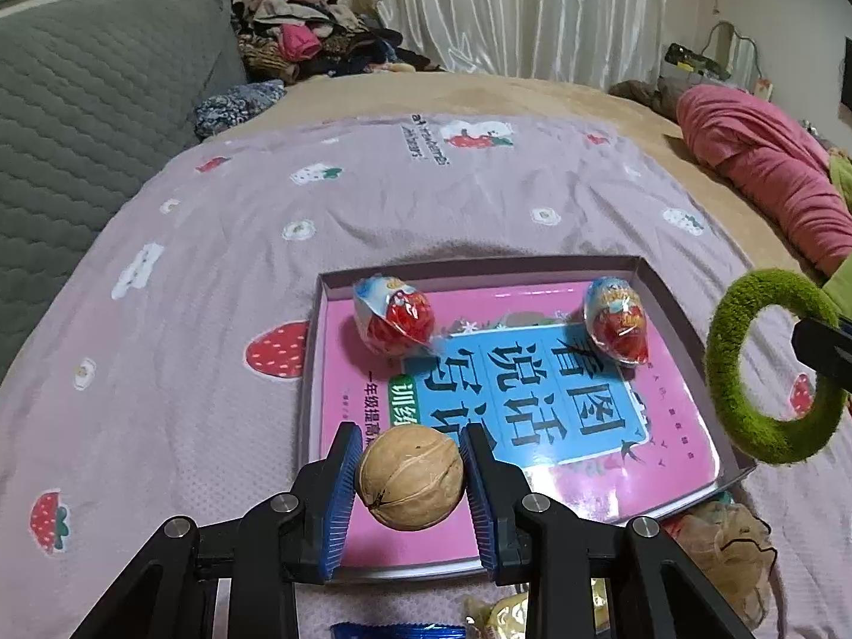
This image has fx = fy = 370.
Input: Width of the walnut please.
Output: The walnut has a width of 3.2 centimeters.
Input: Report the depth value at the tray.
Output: The camera is separated from the tray by 27.8 centimeters.
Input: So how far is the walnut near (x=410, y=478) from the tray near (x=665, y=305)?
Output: The 3D distance between the walnut and the tray comes to 30.2 centimeters.
